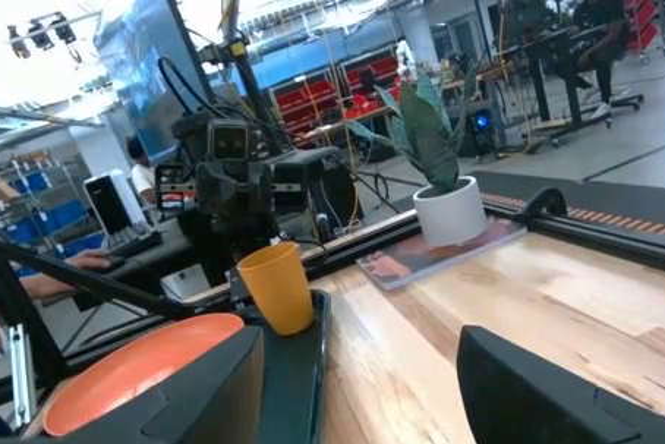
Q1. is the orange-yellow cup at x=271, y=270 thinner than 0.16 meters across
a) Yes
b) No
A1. a) Yes

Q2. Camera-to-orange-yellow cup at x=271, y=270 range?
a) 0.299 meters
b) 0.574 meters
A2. b) 0.574 meters

